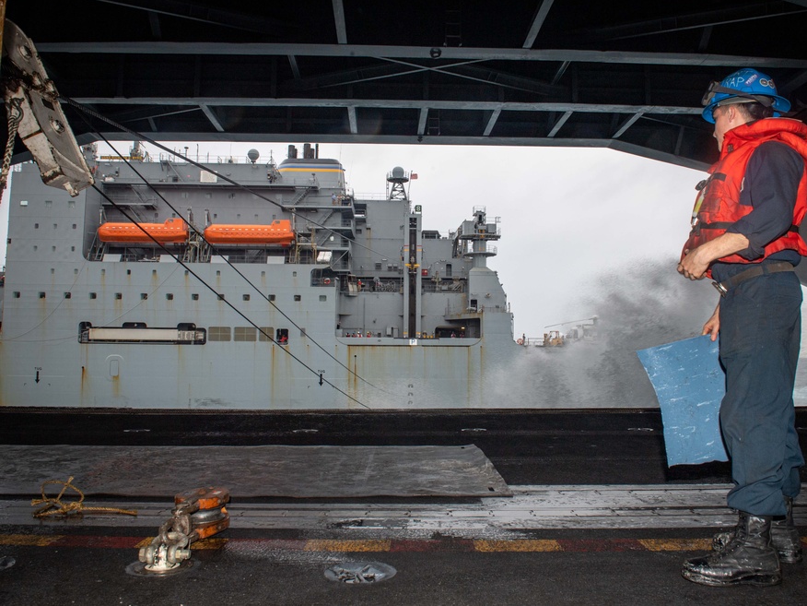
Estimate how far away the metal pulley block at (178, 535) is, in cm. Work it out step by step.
Opposite edges: (140, 562), (228, 489)
True size ≈ 38.1 cm
Apparent size = √((228 − 140)² + (562 − 489)²) = 114 px
Focal length ≈ 560 px
Depth = focal length × true size ÷ apparent size = 560 × 38.1 ÷ 114 = 187.2 cm
